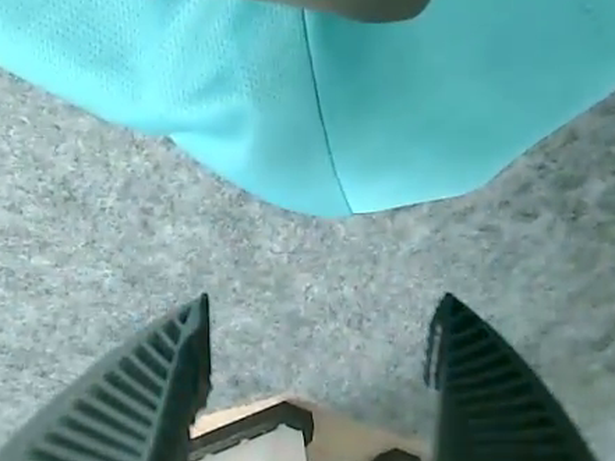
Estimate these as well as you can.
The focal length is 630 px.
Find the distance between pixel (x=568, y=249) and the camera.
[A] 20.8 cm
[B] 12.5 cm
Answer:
A
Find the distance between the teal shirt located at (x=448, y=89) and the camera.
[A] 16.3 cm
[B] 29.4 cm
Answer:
A
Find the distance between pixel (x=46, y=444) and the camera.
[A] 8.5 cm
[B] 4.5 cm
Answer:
A
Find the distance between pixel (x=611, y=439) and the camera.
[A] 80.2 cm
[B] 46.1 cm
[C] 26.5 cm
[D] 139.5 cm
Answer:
C
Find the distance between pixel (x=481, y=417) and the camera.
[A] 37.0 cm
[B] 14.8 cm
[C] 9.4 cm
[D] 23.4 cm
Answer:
C
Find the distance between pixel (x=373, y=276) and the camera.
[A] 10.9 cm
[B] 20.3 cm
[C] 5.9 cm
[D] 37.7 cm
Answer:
B
